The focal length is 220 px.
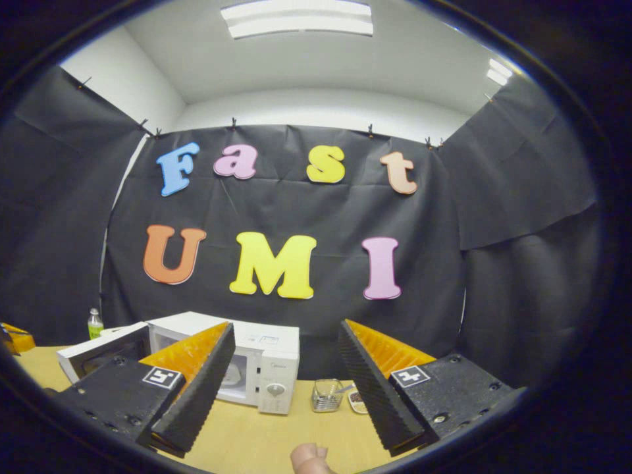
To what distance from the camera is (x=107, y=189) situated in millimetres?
703

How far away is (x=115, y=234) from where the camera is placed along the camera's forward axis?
78.6 centimetres

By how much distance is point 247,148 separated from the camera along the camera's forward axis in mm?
1075

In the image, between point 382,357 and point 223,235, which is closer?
point 382,357

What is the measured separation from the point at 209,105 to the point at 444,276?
2.85m

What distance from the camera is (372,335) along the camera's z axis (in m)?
0.13

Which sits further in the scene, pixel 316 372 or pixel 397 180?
pixel 397 180

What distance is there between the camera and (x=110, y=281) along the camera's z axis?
69.1 centimetres

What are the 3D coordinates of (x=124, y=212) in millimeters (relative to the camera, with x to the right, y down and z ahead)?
(-1089, -172, 841)

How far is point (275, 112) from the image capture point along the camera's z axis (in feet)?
5.53

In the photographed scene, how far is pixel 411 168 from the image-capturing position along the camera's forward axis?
1116mm

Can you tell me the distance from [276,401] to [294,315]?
47.5 centimetres

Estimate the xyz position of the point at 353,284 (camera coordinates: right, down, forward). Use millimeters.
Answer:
(171, 234, 912)

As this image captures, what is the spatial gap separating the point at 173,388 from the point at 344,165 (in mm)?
1200

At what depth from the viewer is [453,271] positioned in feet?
3.02

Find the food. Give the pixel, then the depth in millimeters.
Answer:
(233, 376), 475 millimeters

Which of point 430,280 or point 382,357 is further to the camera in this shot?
point 430,280

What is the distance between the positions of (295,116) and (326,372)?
7.070 ft
